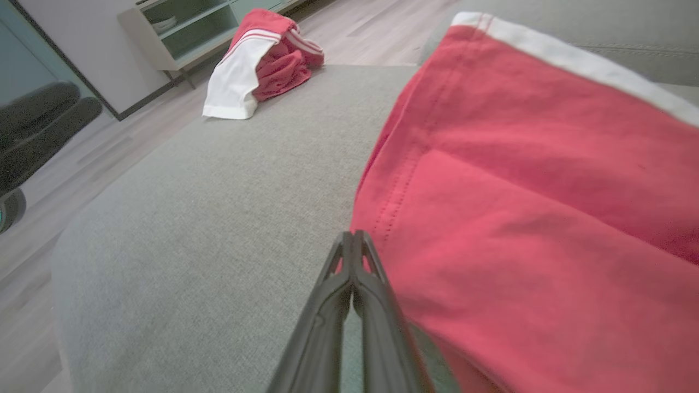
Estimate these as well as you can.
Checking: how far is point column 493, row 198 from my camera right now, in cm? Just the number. 11.1
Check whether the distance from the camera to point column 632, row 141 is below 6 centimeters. No.
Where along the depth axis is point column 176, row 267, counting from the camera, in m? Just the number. 0.211
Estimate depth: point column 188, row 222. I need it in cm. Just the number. 24.1
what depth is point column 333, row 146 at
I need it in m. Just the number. 0.242
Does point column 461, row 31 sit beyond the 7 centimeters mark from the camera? Yes.
